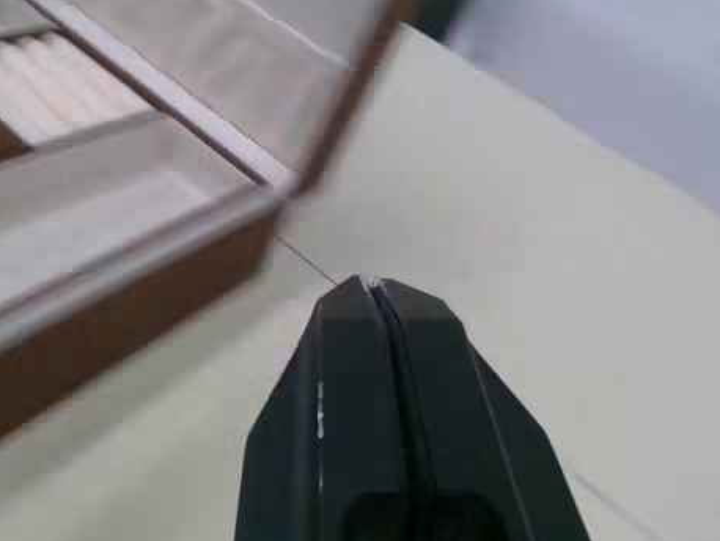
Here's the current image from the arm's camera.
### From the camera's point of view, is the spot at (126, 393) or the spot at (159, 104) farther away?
spot at (159, 104)

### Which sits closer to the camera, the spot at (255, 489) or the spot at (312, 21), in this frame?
spot at (255, 489)

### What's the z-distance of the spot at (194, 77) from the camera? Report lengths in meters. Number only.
0.300

